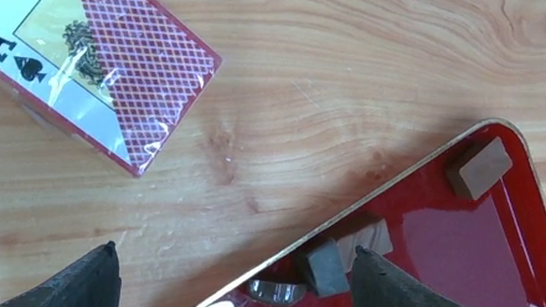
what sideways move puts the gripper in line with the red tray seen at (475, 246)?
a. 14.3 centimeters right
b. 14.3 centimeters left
a

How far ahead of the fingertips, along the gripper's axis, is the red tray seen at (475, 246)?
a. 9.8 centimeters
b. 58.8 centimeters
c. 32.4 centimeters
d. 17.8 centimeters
a

